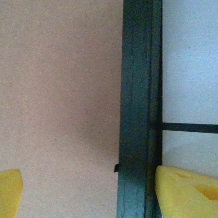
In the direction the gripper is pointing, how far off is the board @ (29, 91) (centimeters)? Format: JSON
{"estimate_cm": 8.6}

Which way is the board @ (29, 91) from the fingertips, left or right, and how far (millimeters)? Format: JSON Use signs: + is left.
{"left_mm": 52}

